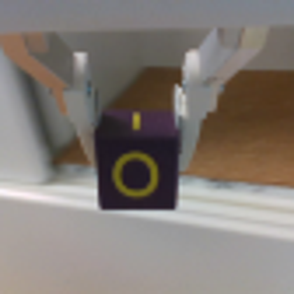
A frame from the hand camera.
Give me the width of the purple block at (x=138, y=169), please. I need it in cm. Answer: 3.5
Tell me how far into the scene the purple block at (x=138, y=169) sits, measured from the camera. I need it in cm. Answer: 17.2
